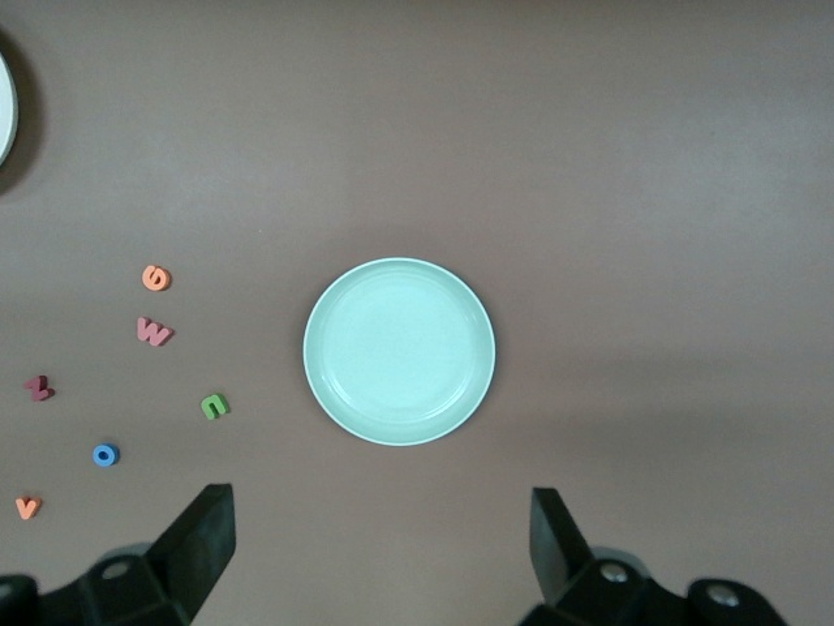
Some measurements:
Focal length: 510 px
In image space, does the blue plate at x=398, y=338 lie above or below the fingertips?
Above

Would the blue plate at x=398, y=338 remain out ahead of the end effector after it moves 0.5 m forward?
No

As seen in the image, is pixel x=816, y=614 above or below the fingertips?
Below

